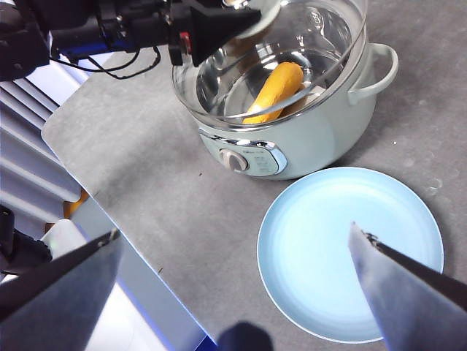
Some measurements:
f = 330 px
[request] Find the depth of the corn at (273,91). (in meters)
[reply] about 0.439 m
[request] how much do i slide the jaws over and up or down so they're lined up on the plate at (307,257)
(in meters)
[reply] right by 0.083 m; down by 0.163 m
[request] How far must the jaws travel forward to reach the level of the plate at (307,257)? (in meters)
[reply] about 0.218 m
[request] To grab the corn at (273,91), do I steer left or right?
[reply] right
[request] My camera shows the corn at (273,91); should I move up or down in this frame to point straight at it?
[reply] up
